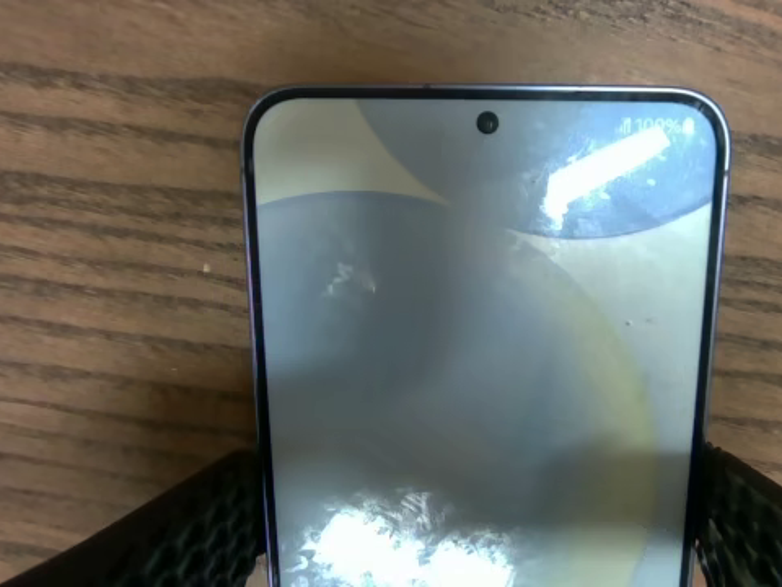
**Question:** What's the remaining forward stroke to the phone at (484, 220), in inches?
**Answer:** Estimated 0.4 inches.

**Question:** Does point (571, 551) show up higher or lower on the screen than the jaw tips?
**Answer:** In the photo, point (571, 551) appears lower than the jaw tips.

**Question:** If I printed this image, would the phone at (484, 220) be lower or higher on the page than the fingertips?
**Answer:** In the image, the phone at (484, 220) appears higher than the fingertips.

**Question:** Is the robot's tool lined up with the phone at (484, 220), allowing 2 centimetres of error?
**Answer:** No.

